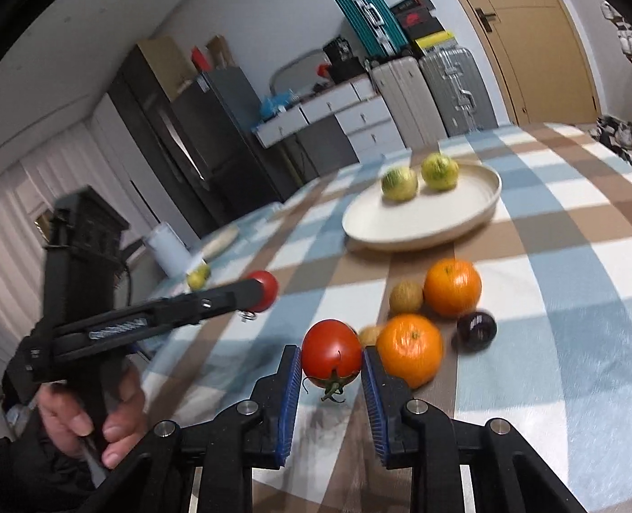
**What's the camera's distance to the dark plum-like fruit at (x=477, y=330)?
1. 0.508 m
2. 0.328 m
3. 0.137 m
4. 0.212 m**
3

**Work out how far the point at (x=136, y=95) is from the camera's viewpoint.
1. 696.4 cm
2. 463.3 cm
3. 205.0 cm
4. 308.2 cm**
3

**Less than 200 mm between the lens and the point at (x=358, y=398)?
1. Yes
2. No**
1

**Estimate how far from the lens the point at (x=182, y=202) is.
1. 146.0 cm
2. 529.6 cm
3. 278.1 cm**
3

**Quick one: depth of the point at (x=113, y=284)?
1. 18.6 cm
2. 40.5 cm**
1

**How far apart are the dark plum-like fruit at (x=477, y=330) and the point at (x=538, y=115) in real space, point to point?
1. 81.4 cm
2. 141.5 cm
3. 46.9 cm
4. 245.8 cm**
4

